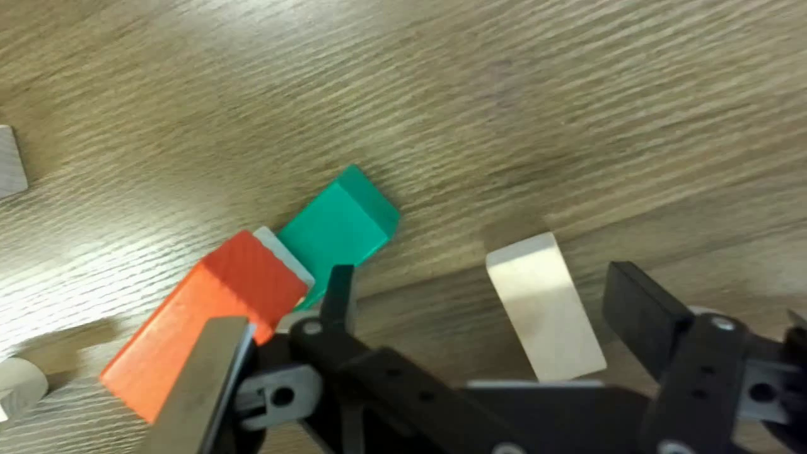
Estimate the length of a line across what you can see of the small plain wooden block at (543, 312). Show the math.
Actual size ~ 2.9 cm
Endpoints: (512, 325), (579, 297)
Apparent size = sqrt((579 - 512)**2 + (325 - 297)**2) = 73 px
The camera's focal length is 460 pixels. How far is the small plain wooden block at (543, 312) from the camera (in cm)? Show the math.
Distance from the camera = focal length * actual size / apparent size = 460 * 2.9 / 73 = 18.3 cm
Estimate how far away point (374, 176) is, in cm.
19.1
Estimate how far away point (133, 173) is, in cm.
20.3
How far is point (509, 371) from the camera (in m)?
0.215
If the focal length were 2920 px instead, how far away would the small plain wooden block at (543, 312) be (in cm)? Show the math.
Distance from the camera = focal length * actual size / apparent size = 2920 * 2.9 / 73 = 116.0 cm
